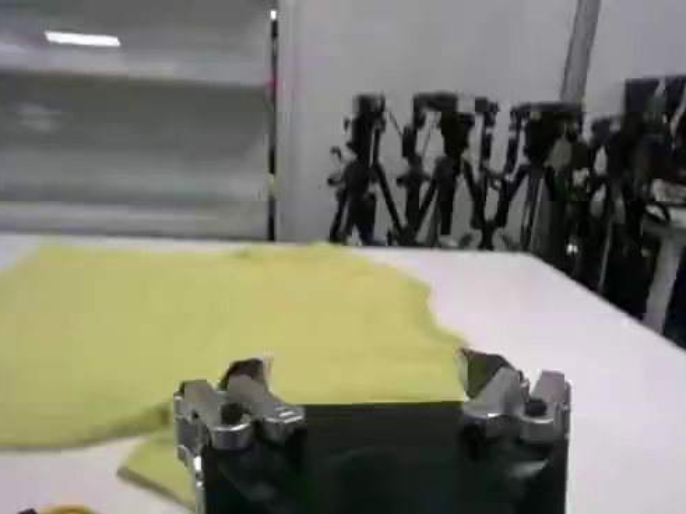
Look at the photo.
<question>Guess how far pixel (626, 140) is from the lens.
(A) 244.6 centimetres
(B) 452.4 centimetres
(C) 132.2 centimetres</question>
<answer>(C)</answer>
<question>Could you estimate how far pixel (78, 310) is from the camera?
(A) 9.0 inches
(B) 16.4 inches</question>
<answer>(B)</answer>
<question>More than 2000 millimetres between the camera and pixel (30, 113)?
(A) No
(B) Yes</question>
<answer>(A)</answer>
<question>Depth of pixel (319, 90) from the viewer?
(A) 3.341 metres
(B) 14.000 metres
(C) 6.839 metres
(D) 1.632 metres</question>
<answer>(D)</answer>
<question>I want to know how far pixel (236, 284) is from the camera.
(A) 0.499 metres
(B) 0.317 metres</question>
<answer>(A)</answer>
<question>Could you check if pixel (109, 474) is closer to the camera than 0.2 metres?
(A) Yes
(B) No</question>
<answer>(B)</answer>
